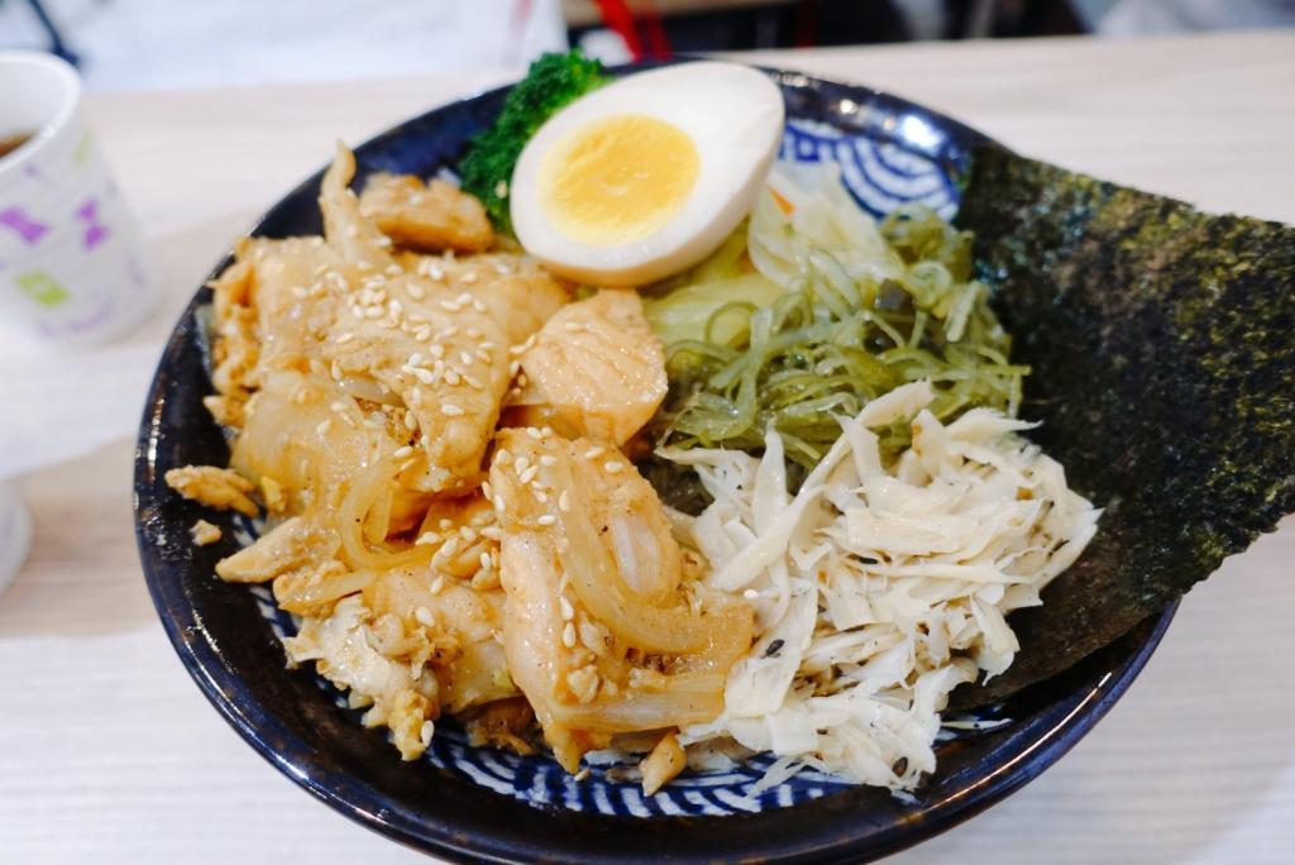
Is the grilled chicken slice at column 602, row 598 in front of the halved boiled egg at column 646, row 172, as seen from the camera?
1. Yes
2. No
1.
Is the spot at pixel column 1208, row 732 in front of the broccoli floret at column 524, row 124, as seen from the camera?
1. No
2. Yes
2.
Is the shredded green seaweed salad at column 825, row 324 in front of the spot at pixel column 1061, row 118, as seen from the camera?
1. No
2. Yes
2.
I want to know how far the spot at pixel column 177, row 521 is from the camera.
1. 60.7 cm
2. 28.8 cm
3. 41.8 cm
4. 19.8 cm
4.
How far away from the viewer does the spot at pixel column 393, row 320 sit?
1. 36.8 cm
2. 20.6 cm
2.
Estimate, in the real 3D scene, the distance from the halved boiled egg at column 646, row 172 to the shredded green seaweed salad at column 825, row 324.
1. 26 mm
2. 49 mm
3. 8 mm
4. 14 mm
2.
